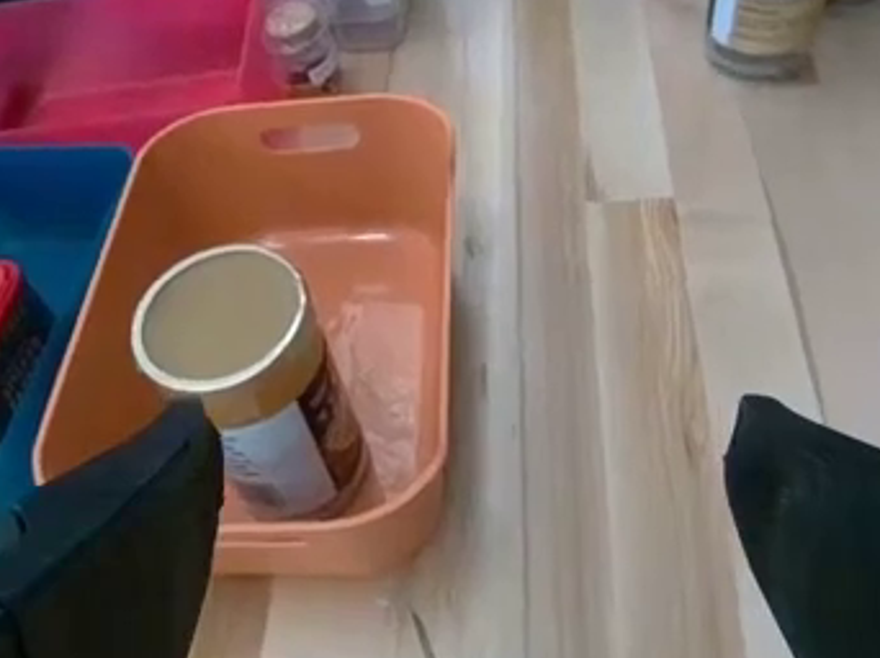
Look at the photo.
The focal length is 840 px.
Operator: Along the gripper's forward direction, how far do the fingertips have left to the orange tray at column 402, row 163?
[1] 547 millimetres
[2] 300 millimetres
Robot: [2]
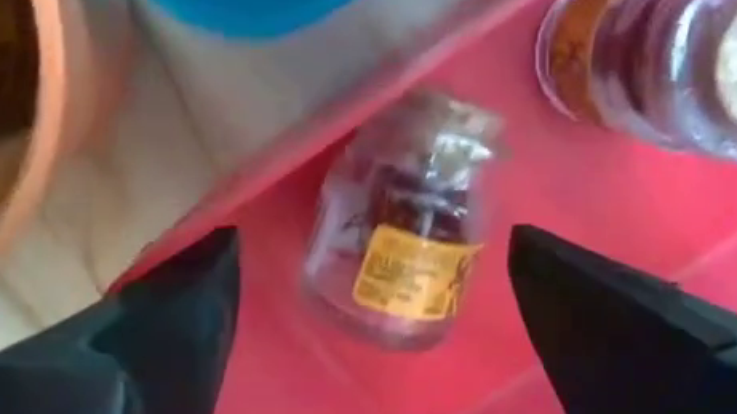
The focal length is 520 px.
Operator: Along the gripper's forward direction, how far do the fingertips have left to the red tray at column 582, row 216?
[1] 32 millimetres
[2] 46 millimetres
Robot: [2]
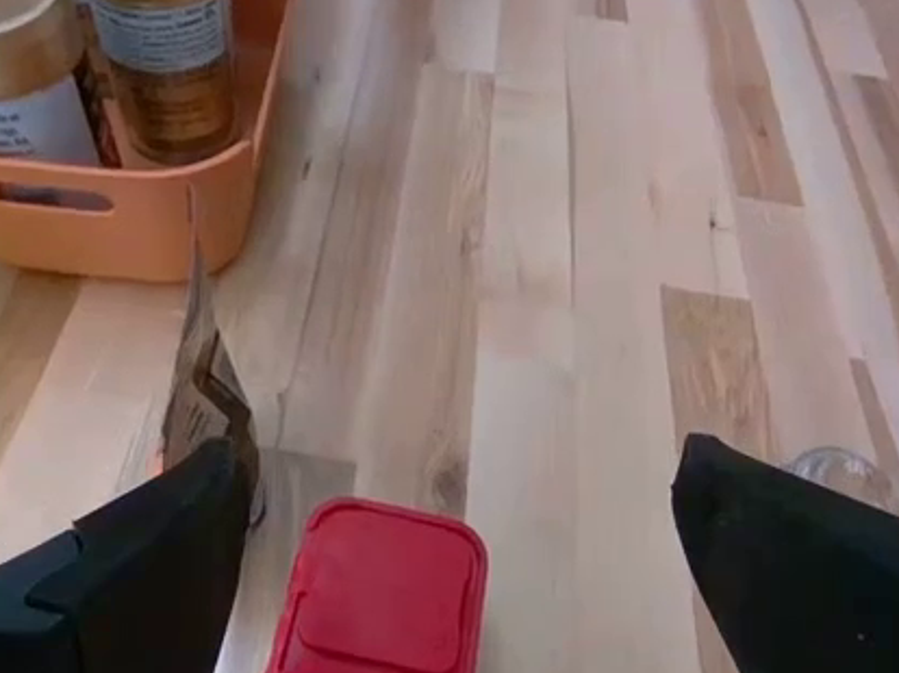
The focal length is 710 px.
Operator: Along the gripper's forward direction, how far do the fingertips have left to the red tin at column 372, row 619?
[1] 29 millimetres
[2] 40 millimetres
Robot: [2]
